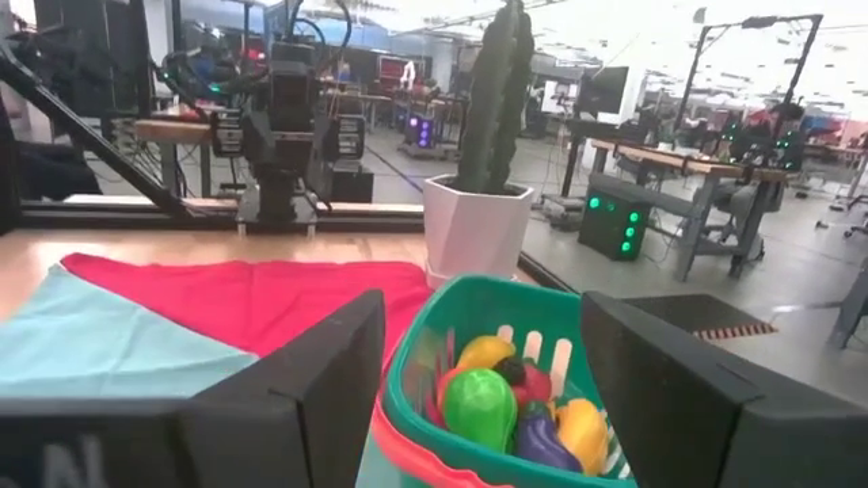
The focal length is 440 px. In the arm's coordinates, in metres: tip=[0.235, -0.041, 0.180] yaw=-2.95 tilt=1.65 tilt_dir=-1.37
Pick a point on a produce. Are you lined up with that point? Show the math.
Produce: at (540, 437)
Where the gripper would land, going straight down: below the picture
Error right in the picture ≈ 0.074 m
Error up in the picture ≈ 0.133 m
Picture right, in the arm's axes = (cos(yaw), sin(yaw)) = (cos(-2.95), sin(-2.95)) = (-0.982, -0.190)
Picture up, in the arm's axes = (-sin(yaw), cos(yaw)) = (0.190, -0.982)
Move = error right × picture right + error up × picture up = 0.074 × (-0.982, -0.190) + 0.133 × (0.190, -0.982) = (-0.047, -0.145) m
New position = tip + move = (0.235, -0.041) + (-0.047, -0.145) = (0.188, -0.186) m
Length of the move = √((-0.047)² + (-0.145)²) = 0.152 m
Lined up (within 0.02 m)? 0.152 ≥ 0.02, so no
